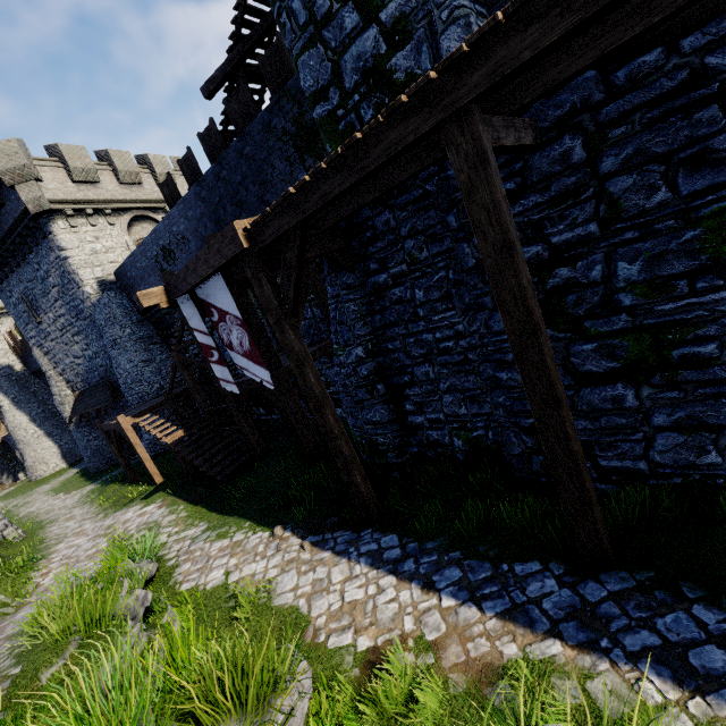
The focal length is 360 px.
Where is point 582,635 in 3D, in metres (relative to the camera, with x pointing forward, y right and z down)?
(3.95, 2.39, 2.97)

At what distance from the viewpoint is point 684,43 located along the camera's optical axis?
3.98 m

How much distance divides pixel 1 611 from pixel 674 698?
14.4 meters

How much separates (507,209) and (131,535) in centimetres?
1328

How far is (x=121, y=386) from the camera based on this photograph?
19953 millimetres

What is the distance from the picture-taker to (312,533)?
7602mm

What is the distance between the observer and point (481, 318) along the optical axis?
20.8 ft

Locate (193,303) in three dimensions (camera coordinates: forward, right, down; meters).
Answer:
(8.34, -3.90, -1.37)

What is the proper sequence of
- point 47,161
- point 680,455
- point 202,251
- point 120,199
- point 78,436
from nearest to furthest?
1. point 680,455
2. point 202,251
3. point 47,161
4. point 120,199
5. point 78,436

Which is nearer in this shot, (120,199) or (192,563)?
(192,563)

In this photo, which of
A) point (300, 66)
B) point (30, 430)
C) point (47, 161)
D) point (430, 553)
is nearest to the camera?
point (430, 553)

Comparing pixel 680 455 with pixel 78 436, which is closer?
pixel 680 455

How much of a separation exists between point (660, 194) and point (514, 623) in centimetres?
548

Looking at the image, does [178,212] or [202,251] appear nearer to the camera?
[202,251]

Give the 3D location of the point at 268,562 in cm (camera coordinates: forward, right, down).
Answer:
(713, -186, 391)

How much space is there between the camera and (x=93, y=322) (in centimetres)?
2003

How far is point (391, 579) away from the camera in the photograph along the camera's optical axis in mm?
5664

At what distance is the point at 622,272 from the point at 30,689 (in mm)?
8595

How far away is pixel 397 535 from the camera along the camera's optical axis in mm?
6527

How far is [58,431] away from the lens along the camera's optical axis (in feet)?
106

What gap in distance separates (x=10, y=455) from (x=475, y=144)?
47374 millimetres

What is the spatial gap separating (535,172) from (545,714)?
617cm

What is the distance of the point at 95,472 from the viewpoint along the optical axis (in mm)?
24469
